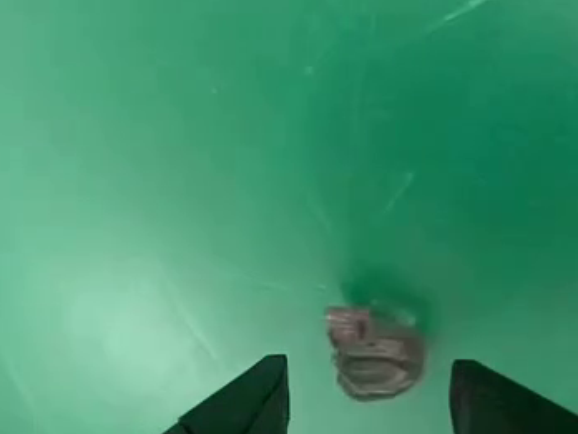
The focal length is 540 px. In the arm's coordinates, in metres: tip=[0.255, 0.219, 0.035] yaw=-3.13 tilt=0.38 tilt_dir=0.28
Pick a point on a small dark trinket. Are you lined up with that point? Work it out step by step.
Small dark trinket: pixel (374, 351)
Where the gripper would land: (383, 362)
Error right in the image ≈ -0.002 m
Error up in the image ≈ 0.002 m
Image right, in the arm's axes = (cos(yaw), sin(yaw)) = (cos(-3.13), sin(-3.13)) = (-1.000, -0.012)
Image up, in the arm's axes = (-sin(yaw), cos(yaw)) = (0.012, -1.000)
Move = error right × image right + error up × image up = -0.002 × (-1.000, -0.012) + 0.002 × (0.012, -1.000) = (0.002, -0.002) m
Goal = tip + move = (0.255, 0.219) + (0.002, -0.002) = (0.257, 0.217) m
Length of the move = √(0.002² + (-0.002)²) = 0.003 m
Lined up (within 0.02 m)? 0.003 < 0.02, so yes
